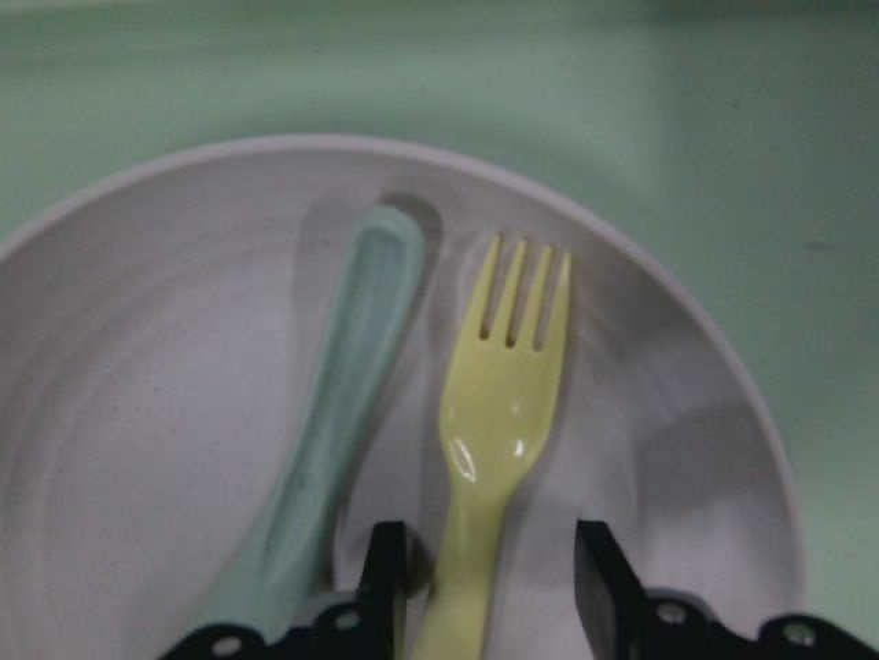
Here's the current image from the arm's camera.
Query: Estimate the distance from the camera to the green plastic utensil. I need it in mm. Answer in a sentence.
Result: It's 148 millimetres away.
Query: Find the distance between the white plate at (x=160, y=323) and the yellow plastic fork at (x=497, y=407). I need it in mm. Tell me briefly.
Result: Approximately 77 millimetres.
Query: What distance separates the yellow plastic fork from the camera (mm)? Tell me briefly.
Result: Roughly 139 millimetres.
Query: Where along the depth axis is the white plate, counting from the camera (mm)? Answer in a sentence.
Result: I'd say 141 millimetres.
